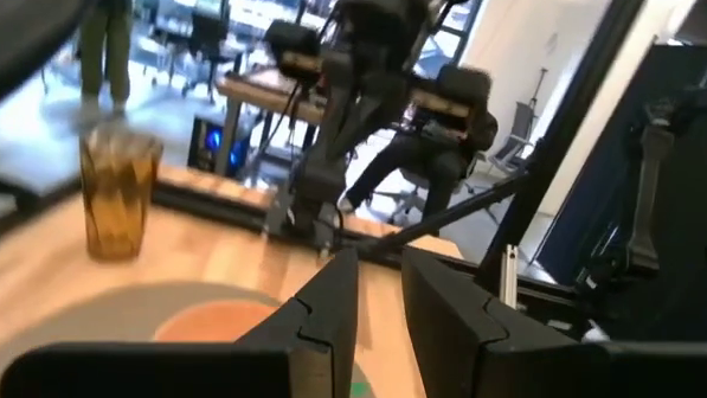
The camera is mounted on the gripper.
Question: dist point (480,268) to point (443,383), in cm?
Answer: roughly 68.5 cm

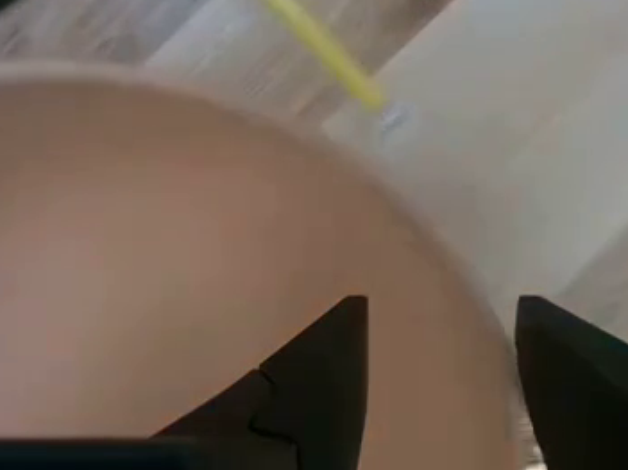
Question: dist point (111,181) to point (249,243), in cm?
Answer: roughly 3.6 cm

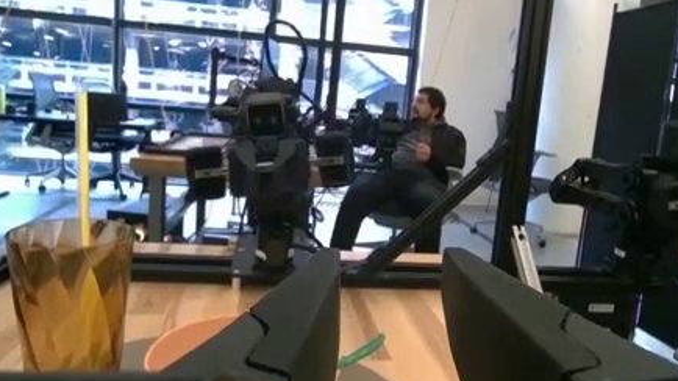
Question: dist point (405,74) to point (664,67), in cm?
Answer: roughly 226.5 cm

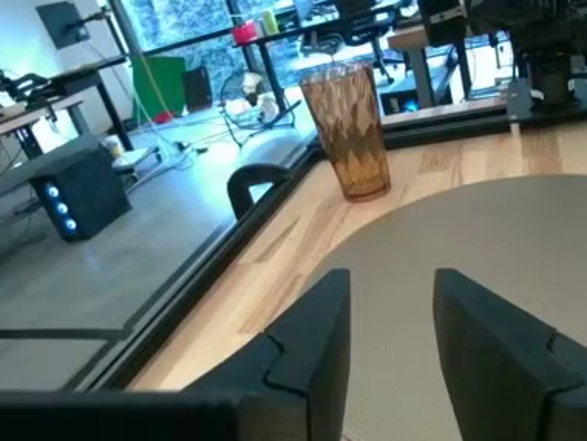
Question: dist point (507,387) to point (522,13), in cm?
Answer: roughly 51.9 cm

